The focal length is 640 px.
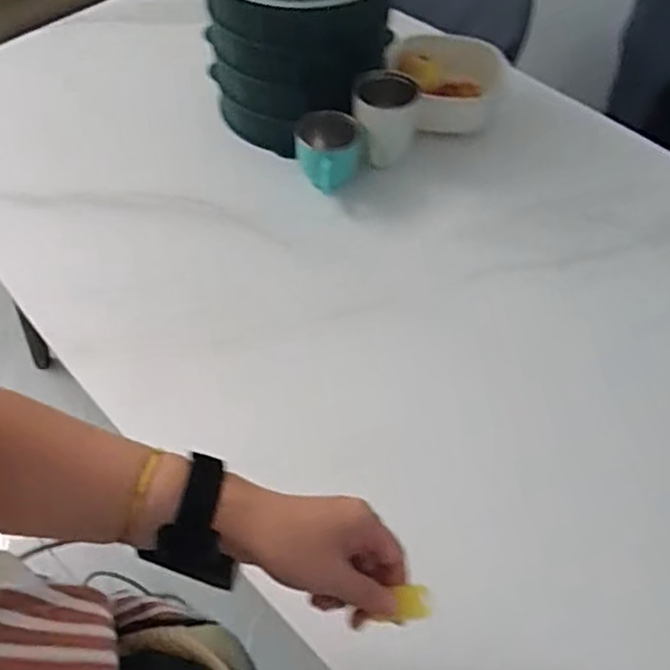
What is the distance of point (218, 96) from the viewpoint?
883 mm

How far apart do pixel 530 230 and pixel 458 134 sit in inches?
6.88

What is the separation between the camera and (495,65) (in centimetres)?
87.9

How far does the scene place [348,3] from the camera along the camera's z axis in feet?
2.265

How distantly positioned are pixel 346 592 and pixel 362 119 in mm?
567

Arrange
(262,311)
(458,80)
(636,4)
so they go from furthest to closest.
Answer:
1. (636,4)
2. (458,80)
3. (262,311)

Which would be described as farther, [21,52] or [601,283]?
[21,52]

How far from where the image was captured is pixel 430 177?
82.8 centimetres

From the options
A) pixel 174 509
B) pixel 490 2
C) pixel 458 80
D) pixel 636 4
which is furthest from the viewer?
pixel 636 4

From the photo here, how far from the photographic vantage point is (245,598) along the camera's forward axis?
1.108m

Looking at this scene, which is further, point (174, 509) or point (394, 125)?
point (394, 125)

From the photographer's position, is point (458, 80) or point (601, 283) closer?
point (601, 283)

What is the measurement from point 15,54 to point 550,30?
3.235 ft

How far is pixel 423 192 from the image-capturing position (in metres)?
0.821

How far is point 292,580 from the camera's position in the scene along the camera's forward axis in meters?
0.389

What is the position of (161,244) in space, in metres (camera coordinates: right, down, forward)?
(-0.218, -0.113, 0.795)

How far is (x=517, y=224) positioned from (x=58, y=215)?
1.879 feet

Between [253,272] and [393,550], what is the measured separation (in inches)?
17.22

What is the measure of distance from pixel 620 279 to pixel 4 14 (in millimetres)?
1548

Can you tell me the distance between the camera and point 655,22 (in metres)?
1.155

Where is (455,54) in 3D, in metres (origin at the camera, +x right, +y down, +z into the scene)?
(0.161, -0.376, 0.858)

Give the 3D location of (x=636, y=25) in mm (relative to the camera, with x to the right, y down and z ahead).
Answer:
(544, -560, 1172)

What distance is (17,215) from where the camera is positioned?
31.30 inches
